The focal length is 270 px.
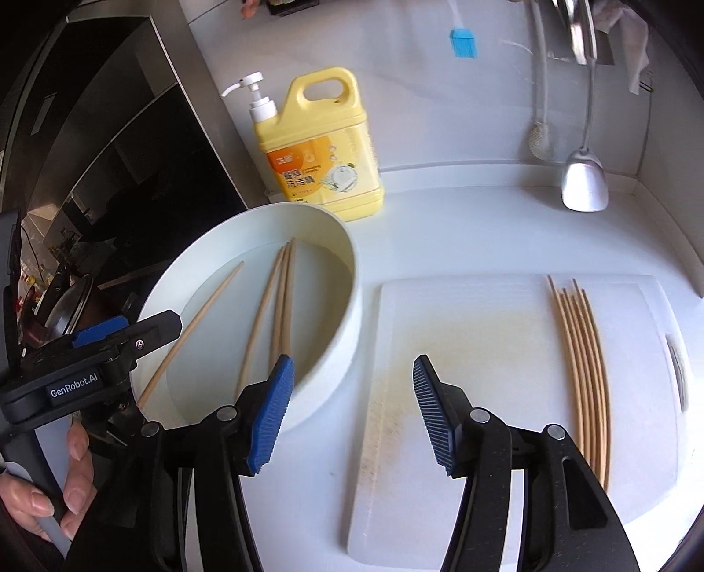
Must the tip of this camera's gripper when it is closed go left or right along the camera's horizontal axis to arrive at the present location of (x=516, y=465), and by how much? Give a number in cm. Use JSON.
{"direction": "right", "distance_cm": 4.7}

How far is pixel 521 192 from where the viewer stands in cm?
34.7

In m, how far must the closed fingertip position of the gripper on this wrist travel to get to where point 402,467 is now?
0.111

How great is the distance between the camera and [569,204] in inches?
11.46

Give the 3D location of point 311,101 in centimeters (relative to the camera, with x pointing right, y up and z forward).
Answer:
(-5.2, 24.0, 26.2)

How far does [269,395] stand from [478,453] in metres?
0.068

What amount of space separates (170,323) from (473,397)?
226 millimetres

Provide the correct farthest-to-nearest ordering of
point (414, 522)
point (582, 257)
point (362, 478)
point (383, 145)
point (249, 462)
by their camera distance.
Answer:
point (383, 145), point (582, 257), point (362, 478), point (414, 522), point (249, 462)

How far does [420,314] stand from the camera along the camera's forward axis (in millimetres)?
256

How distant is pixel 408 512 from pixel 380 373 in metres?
0.123

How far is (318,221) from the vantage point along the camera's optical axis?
0.994ft

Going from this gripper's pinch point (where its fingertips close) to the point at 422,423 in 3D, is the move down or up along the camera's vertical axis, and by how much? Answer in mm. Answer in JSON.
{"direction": "down", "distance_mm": 62}

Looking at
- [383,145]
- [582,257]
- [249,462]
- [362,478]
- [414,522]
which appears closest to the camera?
[249,462]

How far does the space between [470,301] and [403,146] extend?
0.859 ft

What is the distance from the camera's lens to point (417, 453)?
0.597ft

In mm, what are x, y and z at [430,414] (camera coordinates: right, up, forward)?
(27, -40, 86)

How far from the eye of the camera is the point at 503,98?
0.264 metres

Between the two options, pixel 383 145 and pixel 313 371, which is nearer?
pixel 313 371

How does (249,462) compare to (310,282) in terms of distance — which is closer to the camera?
(249,462)

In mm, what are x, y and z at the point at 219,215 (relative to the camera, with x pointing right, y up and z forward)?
(-219, 137, 388)

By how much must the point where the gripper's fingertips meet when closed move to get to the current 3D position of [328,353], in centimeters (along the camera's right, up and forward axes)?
(-1.8, 0.1, 4.8)

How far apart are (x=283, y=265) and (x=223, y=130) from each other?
23.5 cm

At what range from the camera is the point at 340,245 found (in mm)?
286

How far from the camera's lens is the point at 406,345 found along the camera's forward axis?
0.241 m

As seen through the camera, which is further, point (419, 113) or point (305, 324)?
point (419, 113)

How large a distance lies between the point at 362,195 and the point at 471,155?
19.1cm

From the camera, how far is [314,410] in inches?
8.60
